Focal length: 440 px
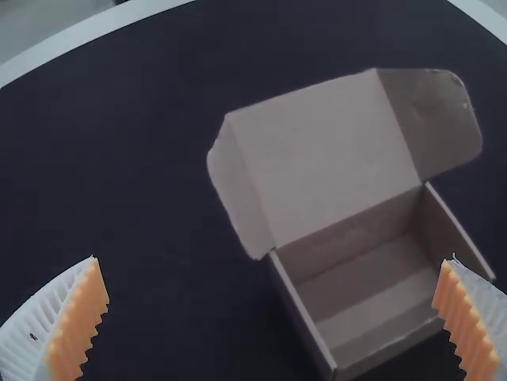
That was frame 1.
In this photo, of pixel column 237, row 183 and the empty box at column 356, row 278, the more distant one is the empty box at column 356, row 278.
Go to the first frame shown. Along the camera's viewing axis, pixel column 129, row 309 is 45 centimetres out.
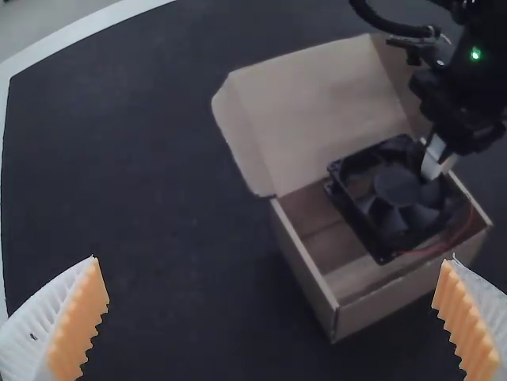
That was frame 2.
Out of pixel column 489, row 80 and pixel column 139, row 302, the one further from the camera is pixel column 139, row 302.
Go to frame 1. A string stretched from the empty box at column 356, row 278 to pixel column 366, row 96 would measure 19 centimetres.
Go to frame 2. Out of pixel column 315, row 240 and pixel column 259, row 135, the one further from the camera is pixel column 315, row 240.
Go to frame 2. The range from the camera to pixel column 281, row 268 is 46 centimetres.
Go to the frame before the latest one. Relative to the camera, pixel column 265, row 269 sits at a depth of 47 centimetres.
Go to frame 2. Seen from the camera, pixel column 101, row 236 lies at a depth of 50 centimetres.
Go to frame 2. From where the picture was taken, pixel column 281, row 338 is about 41 centimetres away.
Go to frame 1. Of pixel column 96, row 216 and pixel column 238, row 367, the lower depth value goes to pixel column 238, row 367.
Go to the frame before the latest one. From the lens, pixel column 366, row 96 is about 40 centimetres away.
